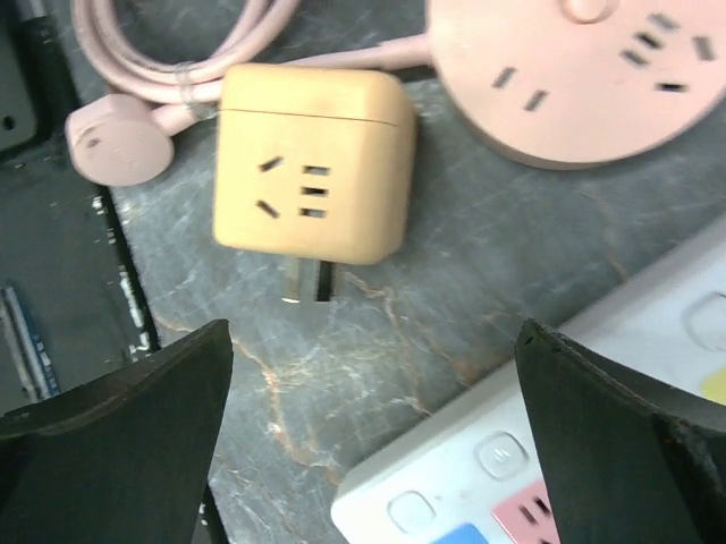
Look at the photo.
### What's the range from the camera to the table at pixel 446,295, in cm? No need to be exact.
approx. 20 cm

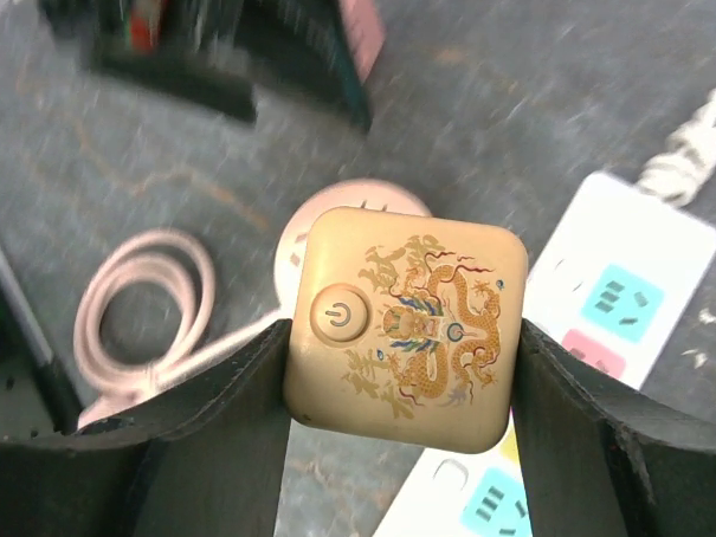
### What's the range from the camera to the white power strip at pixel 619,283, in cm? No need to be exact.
approx. 26 cm

